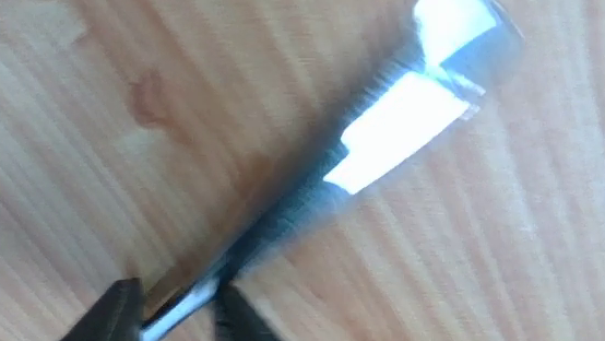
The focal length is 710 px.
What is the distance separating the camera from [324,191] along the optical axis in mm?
133

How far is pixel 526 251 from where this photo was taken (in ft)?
0.46

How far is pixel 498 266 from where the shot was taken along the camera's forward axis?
0.469 ft

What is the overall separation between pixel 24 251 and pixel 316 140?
0.07m

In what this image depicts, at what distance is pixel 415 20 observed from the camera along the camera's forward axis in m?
0.12

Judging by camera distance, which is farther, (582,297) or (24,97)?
(582,297)

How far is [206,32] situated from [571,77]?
59mm

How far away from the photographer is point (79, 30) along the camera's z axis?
11.5cm

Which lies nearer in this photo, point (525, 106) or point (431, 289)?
point (525, 106)

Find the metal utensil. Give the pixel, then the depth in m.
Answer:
[388,125], 0.126 m

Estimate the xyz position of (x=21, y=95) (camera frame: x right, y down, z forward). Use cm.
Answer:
(-5.0, -1.4, 12.1)

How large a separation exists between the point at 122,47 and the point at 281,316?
0.07m

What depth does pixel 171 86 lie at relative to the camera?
12.1 cm

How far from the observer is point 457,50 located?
119 mm

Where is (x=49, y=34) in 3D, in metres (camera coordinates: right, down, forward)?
(-0.043, -0.023, 0.115)

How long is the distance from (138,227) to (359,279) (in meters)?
0.05

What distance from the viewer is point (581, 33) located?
11.8 cm
